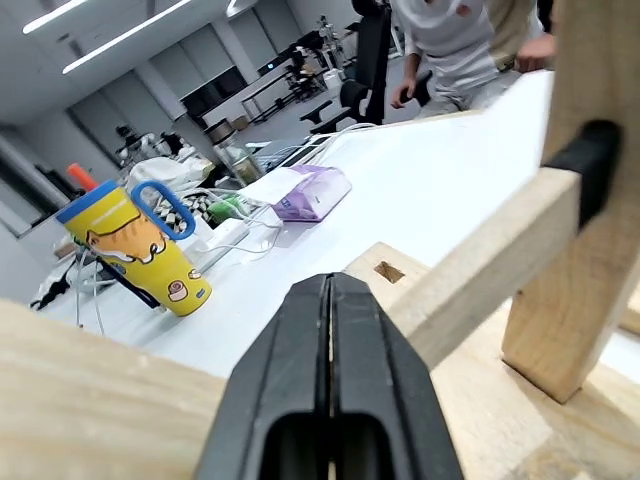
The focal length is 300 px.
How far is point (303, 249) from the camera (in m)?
0.448
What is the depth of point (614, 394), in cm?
14.5
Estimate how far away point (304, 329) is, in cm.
6.9
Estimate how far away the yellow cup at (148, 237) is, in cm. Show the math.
Actual span ≈ 13.0 cm
Endpoints: (119, 272), (178, 202)
Span in pixels = √((178 − 119)² + (272 − 202)²) = 92 px
Depth = focal length × actual span / span in pixels = 300 × 13.0 / 92 = 42.4 cm
